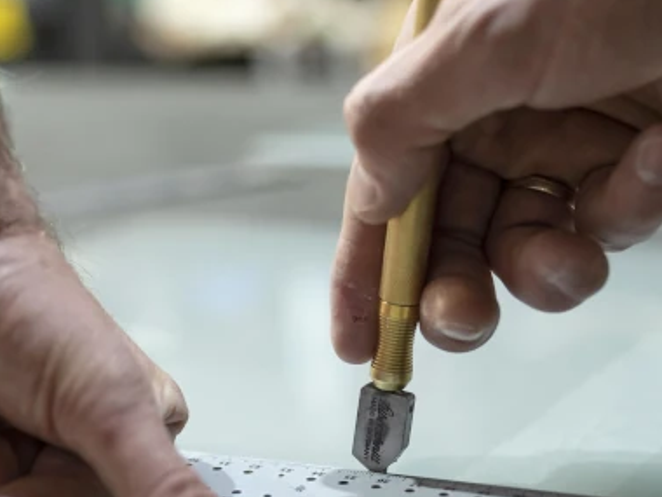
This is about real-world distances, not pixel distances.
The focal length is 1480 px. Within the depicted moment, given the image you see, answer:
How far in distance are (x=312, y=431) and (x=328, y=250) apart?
36 cm

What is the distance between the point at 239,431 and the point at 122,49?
6.20 feet

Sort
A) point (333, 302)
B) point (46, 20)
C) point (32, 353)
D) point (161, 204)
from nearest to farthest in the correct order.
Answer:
1. point (32, 353)
2. point (333, 302)
3. point (161, 204)
4. point (46, 20)

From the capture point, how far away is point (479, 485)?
57 centimetres

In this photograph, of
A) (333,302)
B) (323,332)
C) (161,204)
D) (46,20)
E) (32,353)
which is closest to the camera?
(32,353)

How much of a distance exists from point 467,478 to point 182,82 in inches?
55.4

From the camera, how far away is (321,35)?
7.16 feet

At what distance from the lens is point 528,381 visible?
77 cm

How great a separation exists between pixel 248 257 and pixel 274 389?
11.4 inches

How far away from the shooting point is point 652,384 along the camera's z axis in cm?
75

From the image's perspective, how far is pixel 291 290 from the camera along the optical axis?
952 millimetres

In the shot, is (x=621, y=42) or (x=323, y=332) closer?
(x=621, y=42)

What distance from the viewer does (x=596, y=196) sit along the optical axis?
2.24 feet

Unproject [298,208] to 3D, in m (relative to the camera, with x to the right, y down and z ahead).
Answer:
(-0.03, -0.03, 1.17)

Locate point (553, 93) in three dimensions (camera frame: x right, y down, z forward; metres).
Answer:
(0.09, -0.06, 0.60)

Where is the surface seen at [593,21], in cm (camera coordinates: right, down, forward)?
(10, -9, 58)

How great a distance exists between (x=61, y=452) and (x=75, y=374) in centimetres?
4

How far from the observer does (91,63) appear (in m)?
2.51

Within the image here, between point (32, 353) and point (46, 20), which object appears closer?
point (32, 353)

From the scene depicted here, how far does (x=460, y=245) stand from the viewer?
2.32 ft

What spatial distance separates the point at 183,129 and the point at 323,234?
54cm

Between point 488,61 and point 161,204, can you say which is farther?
point 161,204

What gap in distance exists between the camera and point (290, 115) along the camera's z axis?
162 centimetres
